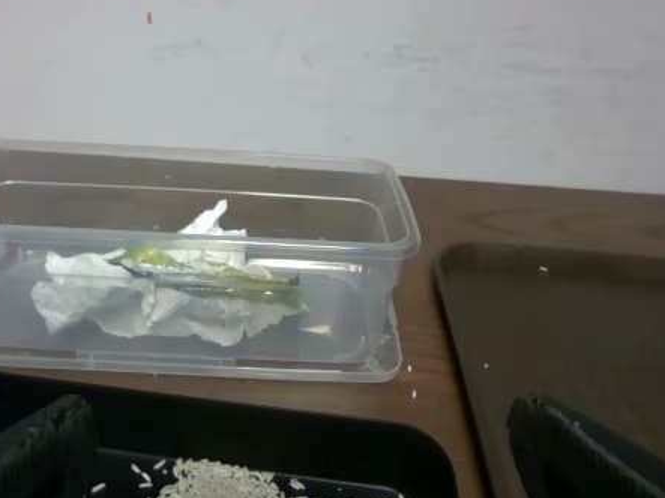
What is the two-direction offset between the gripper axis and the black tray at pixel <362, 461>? 3 centimetres to the right; 14 centimetres down
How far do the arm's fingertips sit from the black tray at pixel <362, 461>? 18 centimetres
